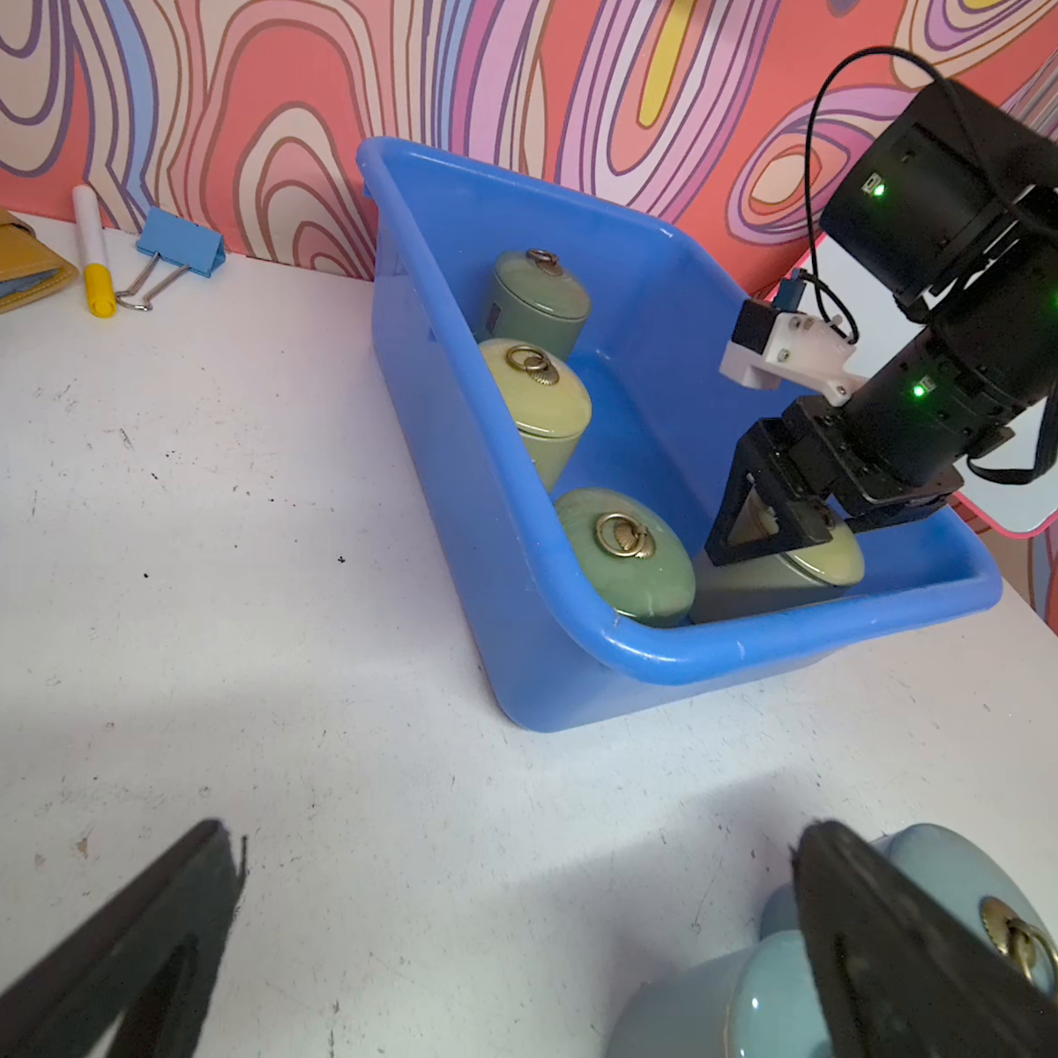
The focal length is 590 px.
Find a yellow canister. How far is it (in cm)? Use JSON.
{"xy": [543, 391], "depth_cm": 33.0}
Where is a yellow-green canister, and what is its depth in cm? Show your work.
Location: (538, 310)
Opposite edges: (491, 287), (589, 315)
Size in pixels = sqrt((589 - 491)**2 + (315 - 287)**2) = 102 px
True size ~ 7.4 cm
Depth = focal length * true size / size in pixels = 590 * 7.4 / 102 = 42.8 cm
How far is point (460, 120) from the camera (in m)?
0.502
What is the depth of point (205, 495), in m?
0.322
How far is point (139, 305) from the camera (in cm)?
39.1
